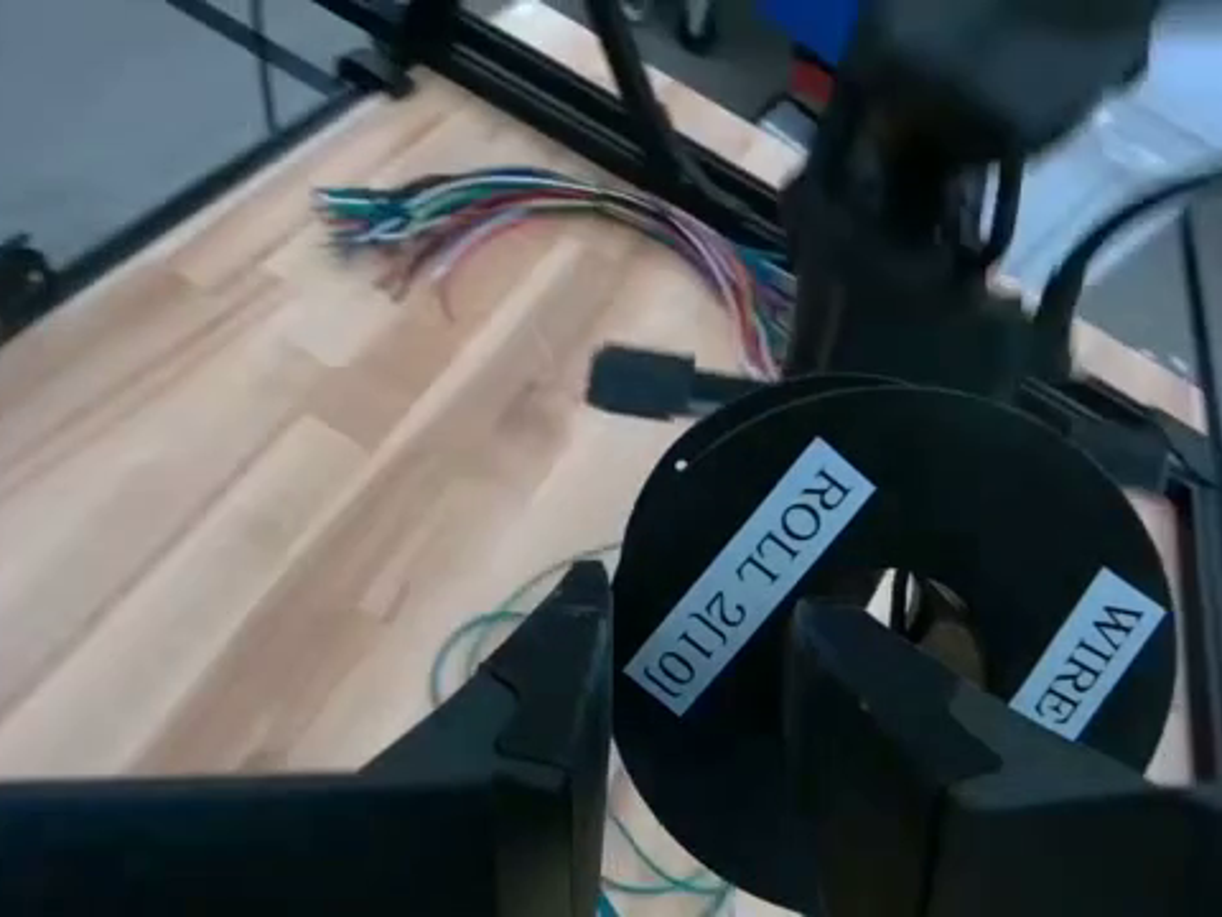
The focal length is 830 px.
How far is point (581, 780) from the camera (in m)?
0.06
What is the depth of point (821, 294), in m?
0.26
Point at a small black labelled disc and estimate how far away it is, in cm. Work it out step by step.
Pixel: (996, 513)
Opposite edges: (630, 773), (1039, 425)
Size in the image = √((1039 - 630)² + (773 - 425)²) = 537 px
Real size ≈ 6.8 cm
Depth = focal length × real size / size in the image = 830 × 6.8 / 537 = 10.5 cm
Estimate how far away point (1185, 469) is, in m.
0.67
